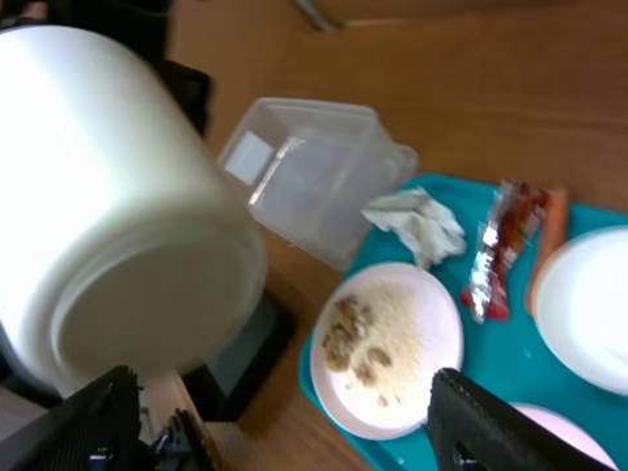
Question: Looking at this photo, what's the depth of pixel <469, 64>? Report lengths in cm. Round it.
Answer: 59 centimeters.

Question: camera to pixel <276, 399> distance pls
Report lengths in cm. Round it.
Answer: 55 centimeters.

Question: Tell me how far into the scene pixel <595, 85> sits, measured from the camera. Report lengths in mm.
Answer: 456 millimeters.

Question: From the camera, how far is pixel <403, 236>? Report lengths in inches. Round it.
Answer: 19 inches.

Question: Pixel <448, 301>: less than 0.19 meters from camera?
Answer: No.

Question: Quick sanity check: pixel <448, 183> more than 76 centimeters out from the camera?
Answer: No.

